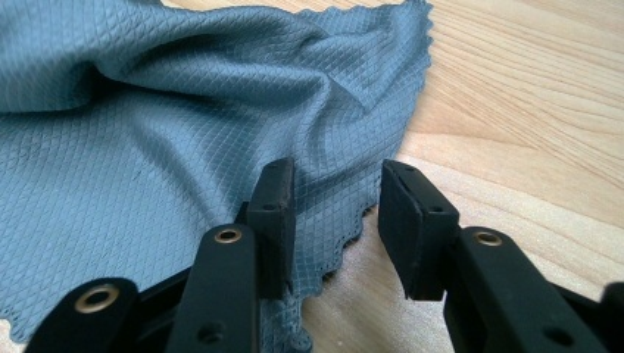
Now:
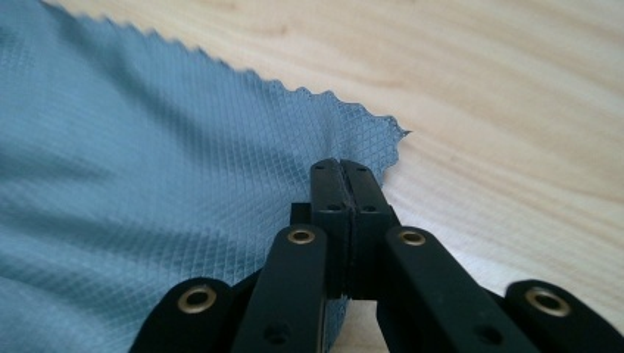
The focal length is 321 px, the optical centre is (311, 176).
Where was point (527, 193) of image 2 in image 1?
[591, 56]
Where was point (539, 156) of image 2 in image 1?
[600, 34]
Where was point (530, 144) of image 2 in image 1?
[591, 27]
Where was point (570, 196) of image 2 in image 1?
out of view
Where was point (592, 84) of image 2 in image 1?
out of view
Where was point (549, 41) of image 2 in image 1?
out of view
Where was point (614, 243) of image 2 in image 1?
out of view
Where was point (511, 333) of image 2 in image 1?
on the gripper
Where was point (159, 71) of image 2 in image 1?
out of view
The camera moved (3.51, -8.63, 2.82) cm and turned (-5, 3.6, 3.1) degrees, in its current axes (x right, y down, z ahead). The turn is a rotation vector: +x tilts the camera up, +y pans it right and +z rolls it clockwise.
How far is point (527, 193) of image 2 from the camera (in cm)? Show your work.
Same point in image 1: (591, 56)
Lens distortion: small
Corrected for the turn = (591, 56) rotated by (5, -3.6, -3.1) degrees = (560, 16)
Shift in y = 16 - 193 = -177 px
Pixels from centre = 16 - 176 = -160 px
Depth = (focal length · move down - pixels from centre · move ahead) / shift = (321 · (-8.63) - (-160) · 2.82) / (-177) = (-2770.23 - (-451.2)) / (-177) = -2319.03 / (-177) = 13.1 cm
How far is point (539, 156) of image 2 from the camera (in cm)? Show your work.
Same point in image 1: (600, 34)
Lens distortion: small
Corrected for the turn = (600, 34) rotated by (5, -3.6, -3.1) degrees = (568, -7)
Shift in y = -7 - 156 = -163 px
Pixels from centre = -7 - 176 = -183 px
Depth = (focal length · move down - pixels from centre · move ahead) / shift = (321 · (-8.63) - (-183) · 2.82) / (-163) = (-2770.23 - (-516.06)) / (-163) = -2254.17 / (-163) = 13.8 cm
